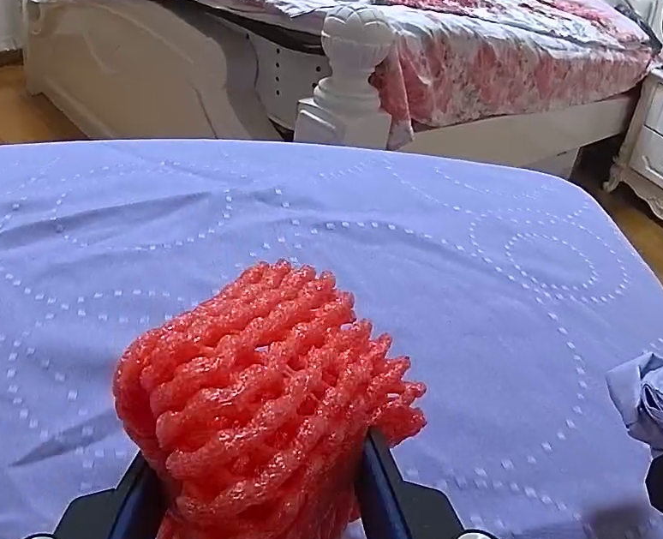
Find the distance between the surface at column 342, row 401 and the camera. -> ~100 millimetres.
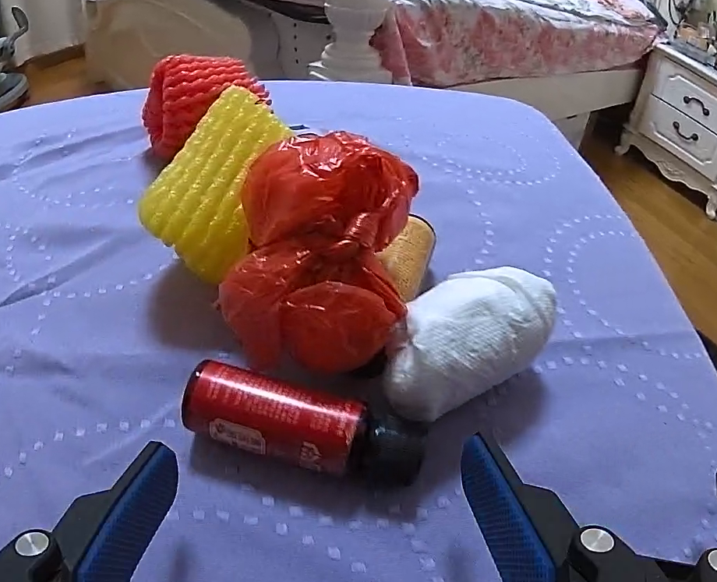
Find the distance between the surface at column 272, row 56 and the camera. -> ~861 millimetres.
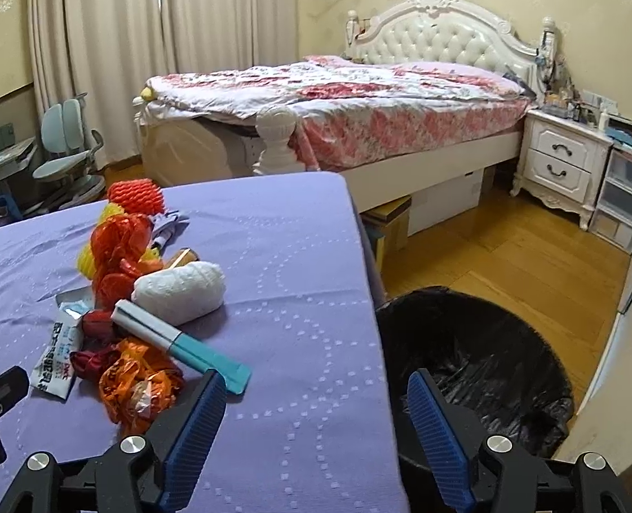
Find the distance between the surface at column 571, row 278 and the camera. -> ~1188 millimetres.
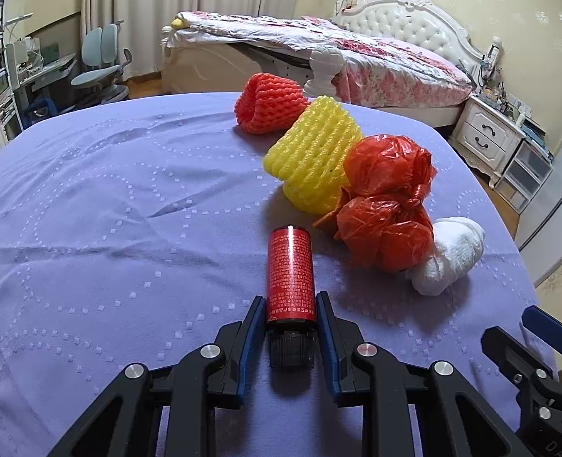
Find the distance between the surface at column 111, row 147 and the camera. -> ~212 millimetres.
